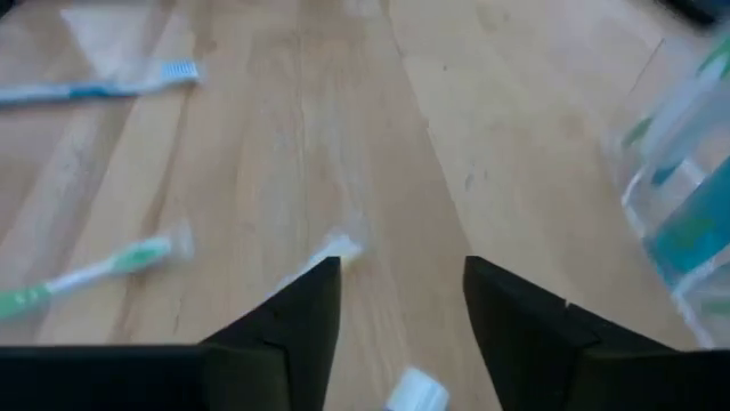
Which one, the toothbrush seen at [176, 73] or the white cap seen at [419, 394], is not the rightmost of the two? The toothbrush.
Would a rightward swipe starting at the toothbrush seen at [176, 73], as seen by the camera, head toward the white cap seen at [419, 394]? Yes.
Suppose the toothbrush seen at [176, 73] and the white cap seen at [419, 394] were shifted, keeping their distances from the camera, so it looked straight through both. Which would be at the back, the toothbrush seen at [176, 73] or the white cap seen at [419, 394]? The toothbrush.
